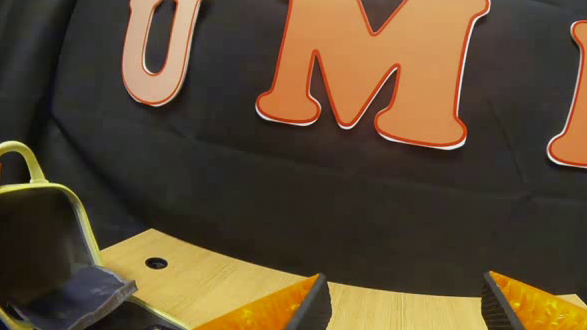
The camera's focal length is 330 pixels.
**In this image, which is closer: the spot at pixel (465, 210) or the spot at pixel (391, 288)?**
The spot at pixel (465, 210)

**Say the depth of the spot at pixel (516, 91). [inches]**
Approximately 16 inches

**What distance is the spot at pixel (411, 244) from the camera at (inches)?**
Approximately 22 inches

**What's the z-distance of the spot at pixel (348, 254) from the camera (inches)?**
Approximately 24 inches

**From the camera, how far is the spot at pixel (253, 8) (inches)?**
Approximately 21 inches

**What distance is there between the spot at pixel (578, 176) and the spot at pixel (465, 210) (inches)?**
Approximately 9 inches

